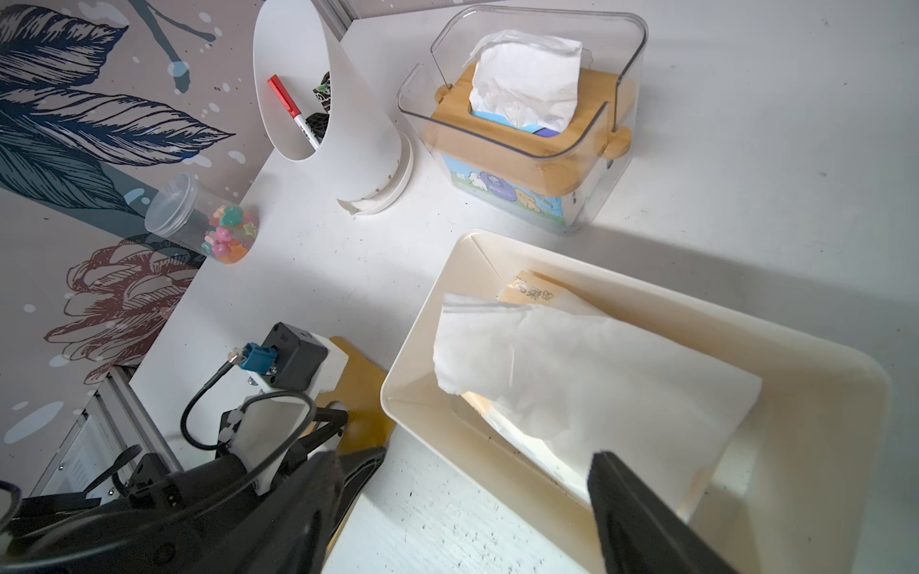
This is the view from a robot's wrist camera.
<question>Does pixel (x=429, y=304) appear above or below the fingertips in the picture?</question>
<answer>Above.</answer>
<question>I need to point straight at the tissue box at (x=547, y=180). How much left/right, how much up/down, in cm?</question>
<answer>Right 6.2 cm, up 4.5 cm.</answer>
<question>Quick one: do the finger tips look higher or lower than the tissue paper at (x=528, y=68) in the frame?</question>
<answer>Lower.</answer>
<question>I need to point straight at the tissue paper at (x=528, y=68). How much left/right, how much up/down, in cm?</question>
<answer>Right 4.7 cm, up 11.4 cm.</answer>
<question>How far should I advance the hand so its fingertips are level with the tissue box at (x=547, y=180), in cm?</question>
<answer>Around 18.2 cm.</answer>
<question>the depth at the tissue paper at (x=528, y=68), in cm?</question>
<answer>Around 23.6 cm.</answer>
